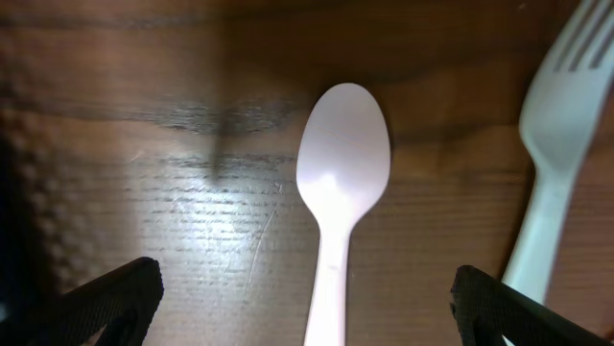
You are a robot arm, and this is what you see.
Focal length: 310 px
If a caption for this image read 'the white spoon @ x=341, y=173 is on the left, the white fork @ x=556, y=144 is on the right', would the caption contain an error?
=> no
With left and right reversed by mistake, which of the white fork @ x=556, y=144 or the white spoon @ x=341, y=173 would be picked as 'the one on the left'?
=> the white fork
